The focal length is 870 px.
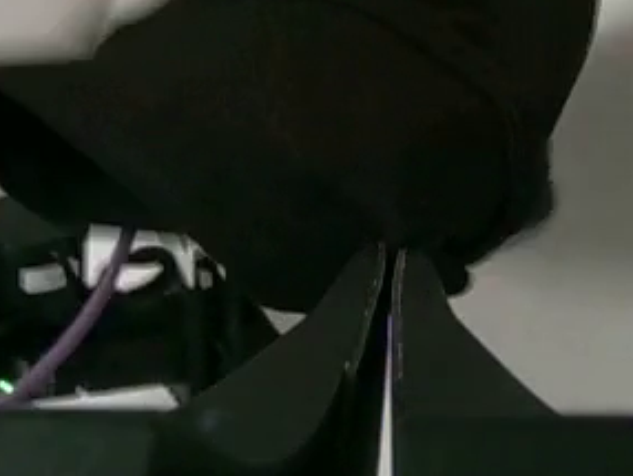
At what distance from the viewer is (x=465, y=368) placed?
9.2 centimetres

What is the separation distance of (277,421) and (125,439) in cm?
4.5

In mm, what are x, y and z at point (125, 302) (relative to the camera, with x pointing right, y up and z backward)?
(-107, -35, -517)

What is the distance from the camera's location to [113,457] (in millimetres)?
35

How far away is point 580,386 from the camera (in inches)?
19.59

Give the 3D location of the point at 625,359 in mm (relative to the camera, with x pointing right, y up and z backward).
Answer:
(175, -69, -481)

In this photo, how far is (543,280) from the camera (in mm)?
519

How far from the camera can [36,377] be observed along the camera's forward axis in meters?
0.49

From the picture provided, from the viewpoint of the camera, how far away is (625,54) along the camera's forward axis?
0.49m

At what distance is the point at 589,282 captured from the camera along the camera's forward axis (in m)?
0.50

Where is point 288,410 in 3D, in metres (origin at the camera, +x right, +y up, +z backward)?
(-0.002, -0.016, -0.082)

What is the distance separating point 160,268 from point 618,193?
27.5 centimetres

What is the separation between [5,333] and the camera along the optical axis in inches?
19.25

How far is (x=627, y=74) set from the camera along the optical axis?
493 millimetres
